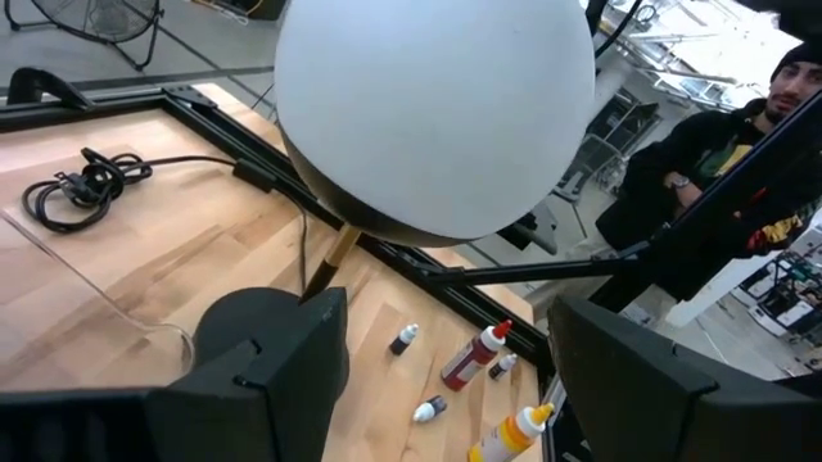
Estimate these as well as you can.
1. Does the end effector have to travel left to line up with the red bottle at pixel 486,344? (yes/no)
No.
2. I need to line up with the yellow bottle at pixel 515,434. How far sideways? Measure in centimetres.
Right 9.2 centimetres.
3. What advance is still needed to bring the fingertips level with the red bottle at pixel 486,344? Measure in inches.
12.8 inches.
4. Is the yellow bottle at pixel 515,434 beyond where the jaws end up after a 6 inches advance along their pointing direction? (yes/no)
Yes.
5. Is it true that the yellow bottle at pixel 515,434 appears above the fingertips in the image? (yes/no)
No.
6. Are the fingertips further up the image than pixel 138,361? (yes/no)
Yes.
